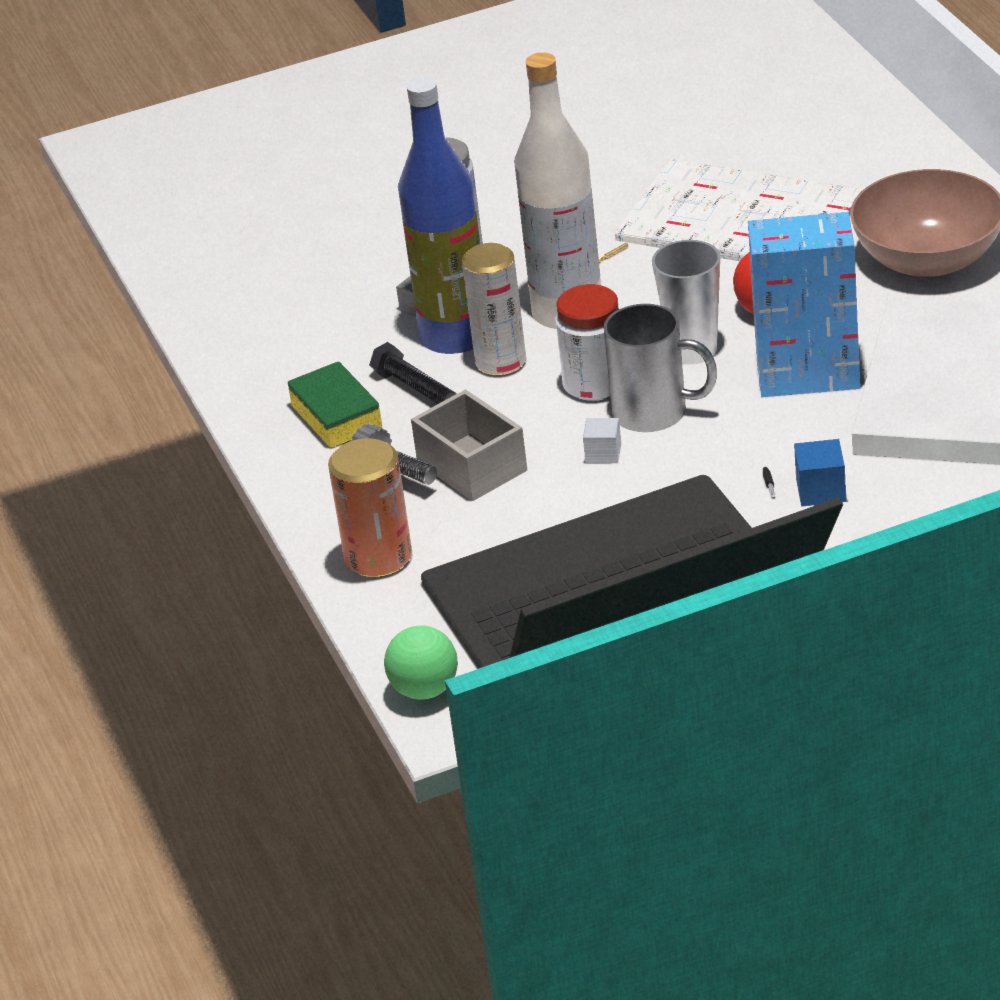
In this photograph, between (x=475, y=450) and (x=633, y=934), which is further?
(x=475, y=450)

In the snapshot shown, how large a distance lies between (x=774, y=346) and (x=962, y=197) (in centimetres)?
35.7

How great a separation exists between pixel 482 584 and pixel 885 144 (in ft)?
2.814

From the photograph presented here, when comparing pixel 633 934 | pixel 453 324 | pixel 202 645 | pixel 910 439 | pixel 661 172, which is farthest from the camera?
pixel 202 645

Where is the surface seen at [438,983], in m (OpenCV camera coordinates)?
(-0.069, 0.540, 3.547)

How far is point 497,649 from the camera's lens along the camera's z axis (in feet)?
9.526

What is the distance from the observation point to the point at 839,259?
10.130 ft

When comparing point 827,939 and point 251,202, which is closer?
point 827,939

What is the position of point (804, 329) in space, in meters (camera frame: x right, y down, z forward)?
(0.301, -0.168, 3.138)

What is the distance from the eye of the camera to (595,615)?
2.754 metres

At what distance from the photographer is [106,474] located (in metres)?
4.367

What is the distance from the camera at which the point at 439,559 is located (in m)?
3.037

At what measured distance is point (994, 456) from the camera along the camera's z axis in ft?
10.034

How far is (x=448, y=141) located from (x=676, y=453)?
46.0 cm

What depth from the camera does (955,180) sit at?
3375mm

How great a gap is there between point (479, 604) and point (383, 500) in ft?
0.435

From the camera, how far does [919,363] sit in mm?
3162
